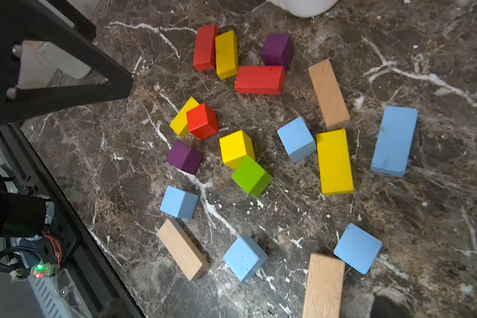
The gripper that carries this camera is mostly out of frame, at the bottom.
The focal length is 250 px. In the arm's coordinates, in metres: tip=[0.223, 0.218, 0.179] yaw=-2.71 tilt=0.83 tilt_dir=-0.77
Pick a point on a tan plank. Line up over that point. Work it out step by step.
Tan plank: pixel (324, 278)
Where the gripper would land: (308, 277)
Gap right in the image ≈ 0.013 m
Gap up in the image ≈ 0.000 m
Image right, in the arm's axes = (cos(yaw), sin(yaw)) = (cos(-2.71), sin(-2.71)) = (-0.908, -0.418)
Image up, in the arm's axes = (-sin(yaw), cos(yaw)) = (0.418, -0.908)
Move = gap right * image right + gap up * image up = 0.013 * (-0.908, -0.418) + 0.000 * (0.418, -0.908) = (-0.012, -0.005) m
Target = tip + move = (0.223, 0.218) + (-0.012, -0.005) = (0.211, 0.213) m
Length of the move = sqrt((-0.012)^2 + (-0.005)^2) = 0.013 m
Lined up already (within 0.02 m)? 0.013 < 0.02, so yes
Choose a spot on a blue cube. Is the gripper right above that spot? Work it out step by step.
Blue cube: pixel (244, 258)
Where the gripper would land: (308, 277)
Gap right in the image ≈ -0.063 m
Gap up in the image ≈ 0.014 m
Image right, in the arm's axes = (cos(yaw), sin(yaw)) = (cos(-2.71), sin(-2.71)) = (-0.908, -0.418)
Image up, in the arm's axes = (-sin(yaw), cos(yaw)) = (0.418, -0.908)
Move = gap right * image right + gap up * image up = -0.063 * (-0.908, -0.418) + 0.014 * (0.418, -0.908) = (0.063, 0.014) m
Target = tip + move = (0.223, 0.218) + (0.063, 0.014) = (0.286, 0.232) m
Length of the move = sqrt(0.063^2 + 0.014^2) = 0.065 m
Lined up (within 0.02 m)? 0.065 >= 0.02, so no
